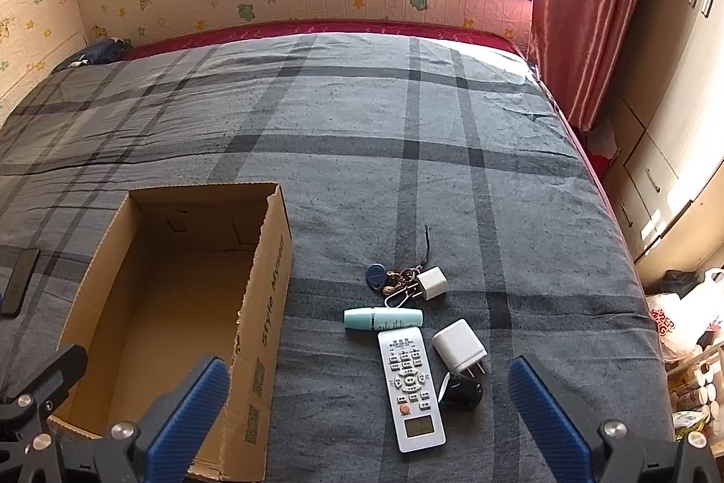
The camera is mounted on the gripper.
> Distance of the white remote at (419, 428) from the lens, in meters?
0.307
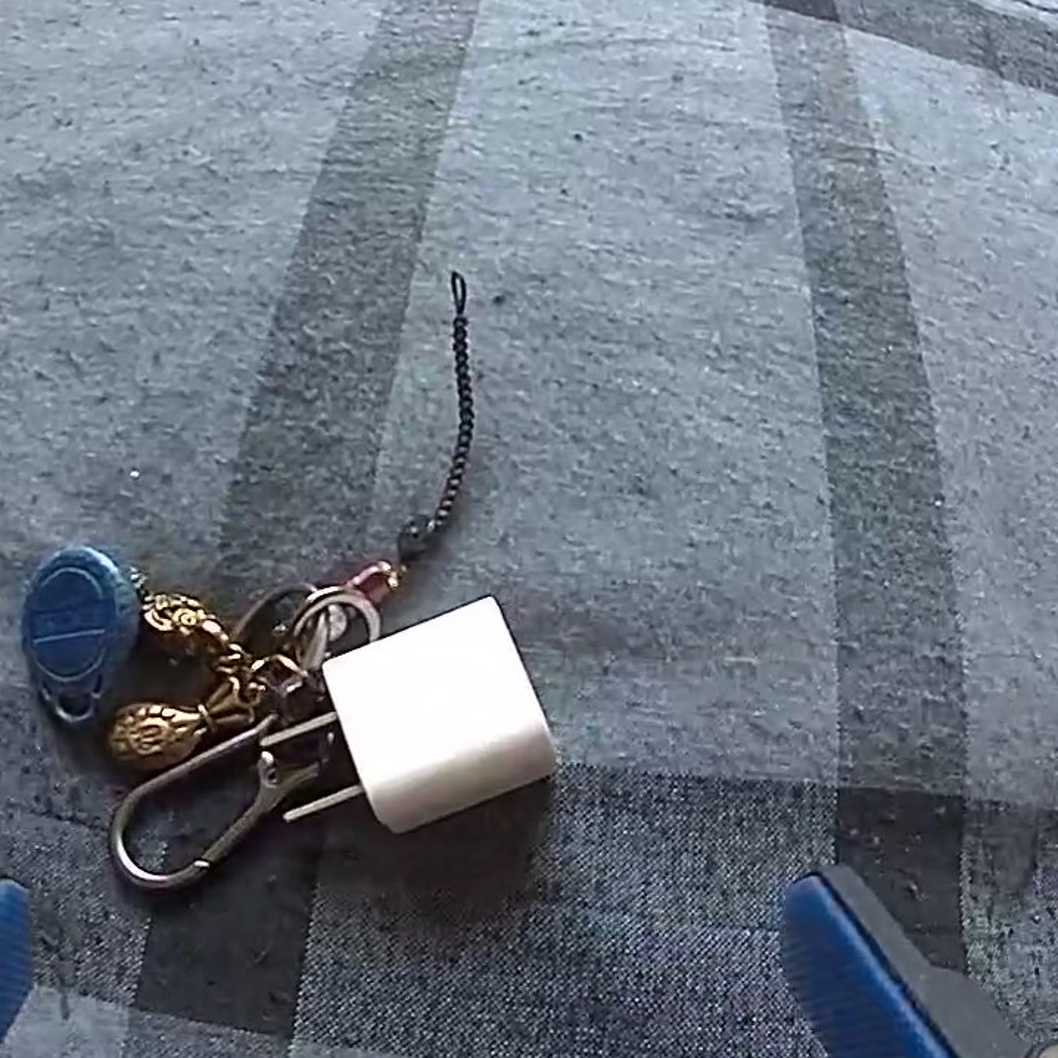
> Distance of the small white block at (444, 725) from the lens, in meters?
0.134
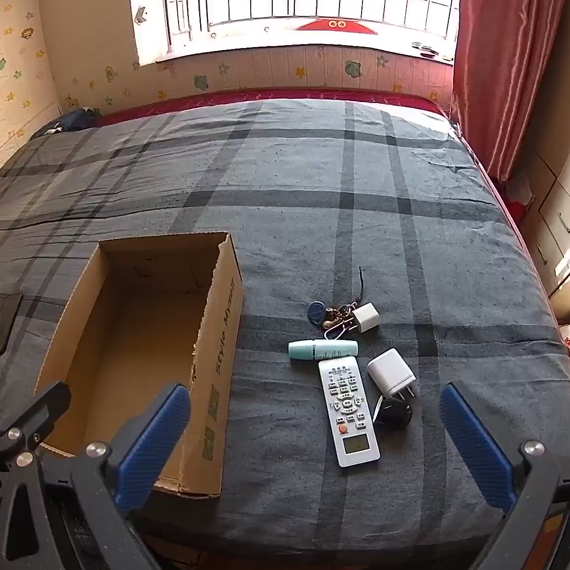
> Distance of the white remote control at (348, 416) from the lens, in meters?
0.327
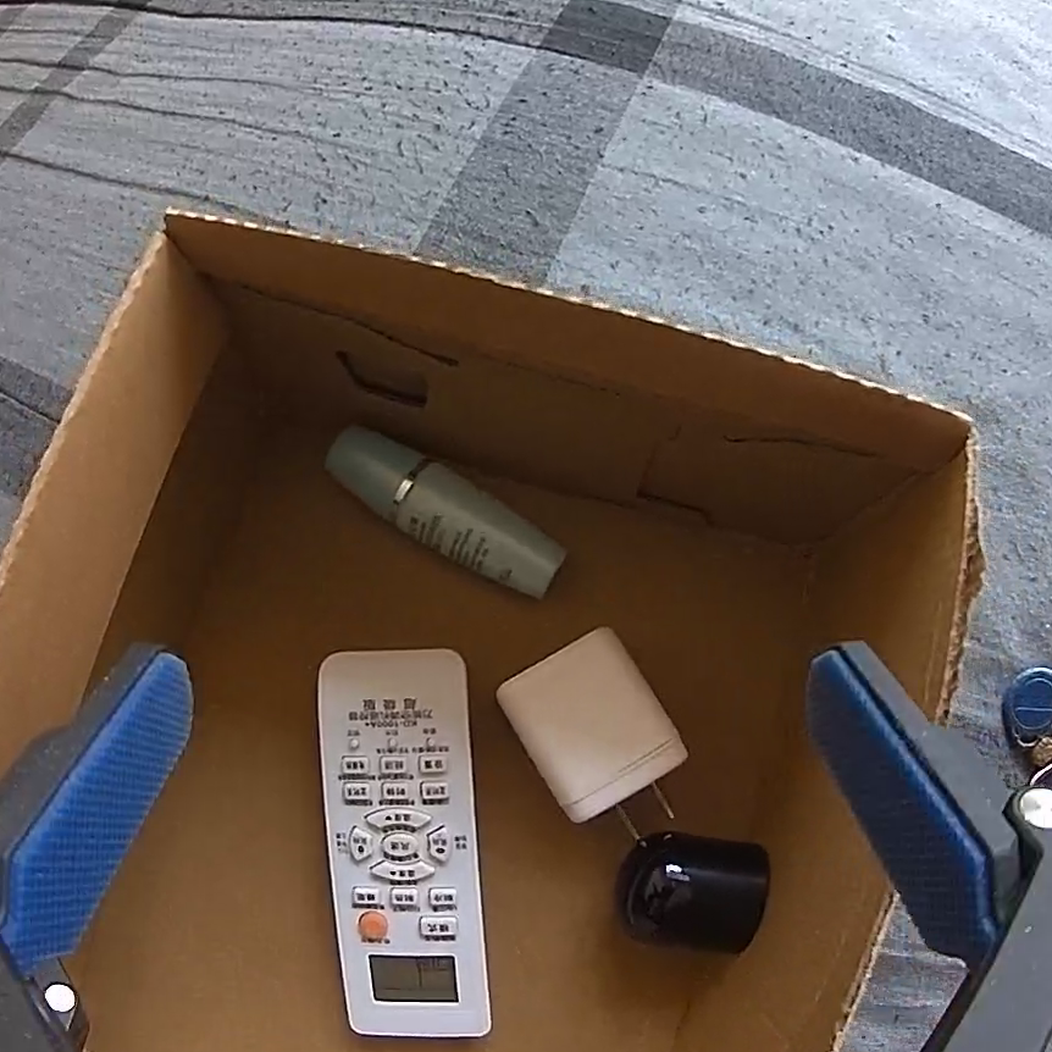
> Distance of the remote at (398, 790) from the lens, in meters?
0.210
